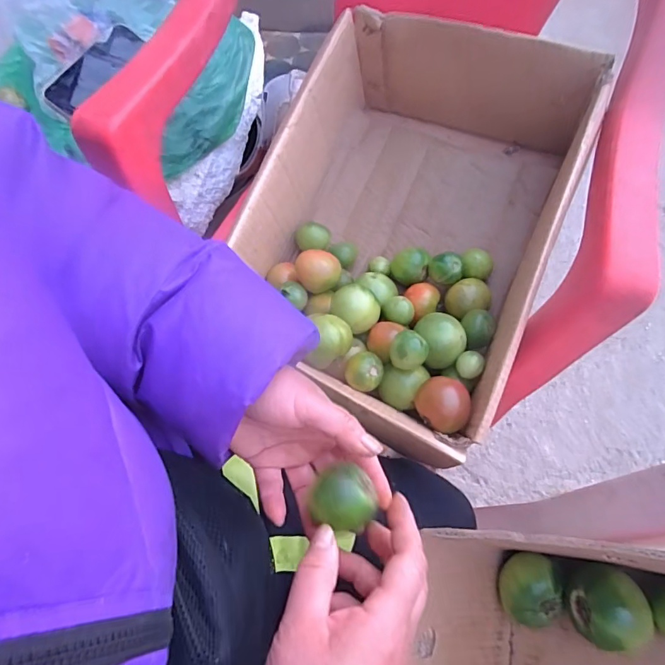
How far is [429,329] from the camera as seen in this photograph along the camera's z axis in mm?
490

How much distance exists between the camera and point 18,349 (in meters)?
0.165

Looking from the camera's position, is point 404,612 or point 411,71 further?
point 411,71

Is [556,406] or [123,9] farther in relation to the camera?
[556,406]

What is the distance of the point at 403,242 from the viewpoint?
2.052 feet

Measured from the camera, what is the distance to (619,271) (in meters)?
0.396

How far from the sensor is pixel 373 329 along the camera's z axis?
0.521 meters

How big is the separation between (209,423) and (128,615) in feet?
0.402

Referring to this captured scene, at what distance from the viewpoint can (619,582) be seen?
1.303ft

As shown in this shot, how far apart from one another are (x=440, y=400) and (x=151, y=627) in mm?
319

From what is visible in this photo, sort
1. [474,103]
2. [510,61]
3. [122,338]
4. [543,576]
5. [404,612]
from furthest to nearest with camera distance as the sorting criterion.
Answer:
[474,103] → [510,61] → [543,576] → [122,338] → [404,612]

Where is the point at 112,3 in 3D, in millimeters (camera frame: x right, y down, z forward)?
(-320, -478, 684)

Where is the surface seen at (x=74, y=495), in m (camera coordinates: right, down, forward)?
(-0.090, 0.057, 0.165)

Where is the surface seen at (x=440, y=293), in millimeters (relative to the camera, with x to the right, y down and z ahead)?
(131, -47, 569)

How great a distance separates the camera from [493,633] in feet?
1.496

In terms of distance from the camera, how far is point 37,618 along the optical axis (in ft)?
0.473

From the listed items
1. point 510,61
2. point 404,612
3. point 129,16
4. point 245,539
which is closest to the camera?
point 404,612

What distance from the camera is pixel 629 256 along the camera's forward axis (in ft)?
1.298

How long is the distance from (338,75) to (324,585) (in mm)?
541

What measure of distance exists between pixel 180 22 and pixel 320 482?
20.27 inches

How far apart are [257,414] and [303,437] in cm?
4.3

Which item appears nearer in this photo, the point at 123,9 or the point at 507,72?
the point at 507,72

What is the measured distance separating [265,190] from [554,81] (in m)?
0.344
